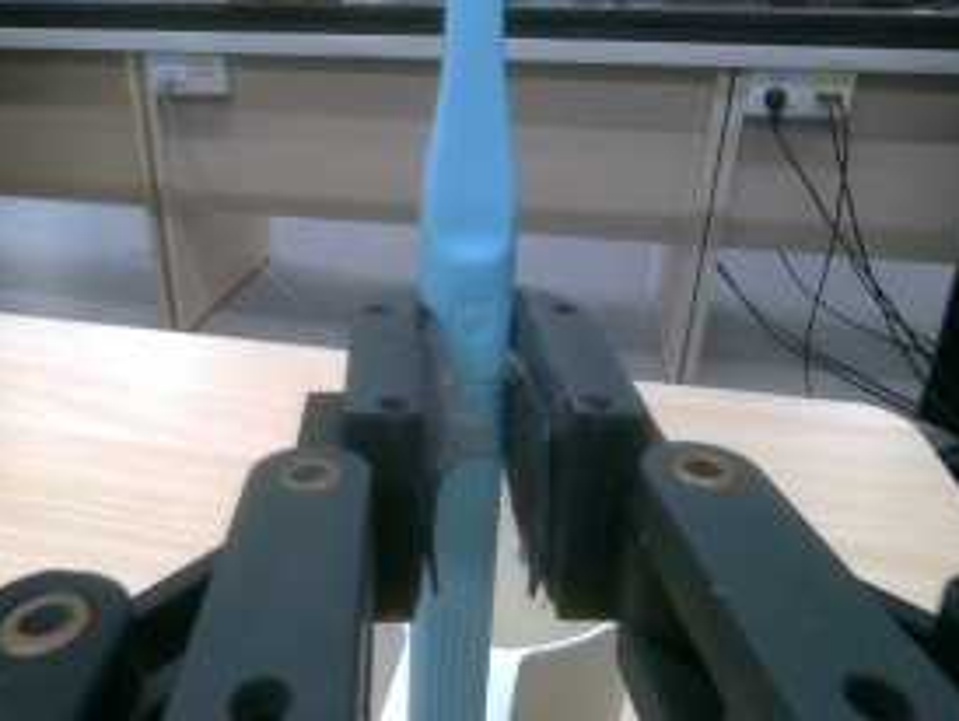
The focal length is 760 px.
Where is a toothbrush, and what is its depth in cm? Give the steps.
Position in the image: (470, 152)
Endpoints: (422, 300), (513, 302)
Apparent size = sqrt((513 - 422)**2 + (302 - 300)**2) = 91 px
Actual size ~ 1.1 cm
Distance = focal length * actual size / apparent size = 760 * 1.1 / 91 = 9.2 cm
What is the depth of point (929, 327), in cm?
153.3
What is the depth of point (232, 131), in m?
1.570
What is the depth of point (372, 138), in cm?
148.7
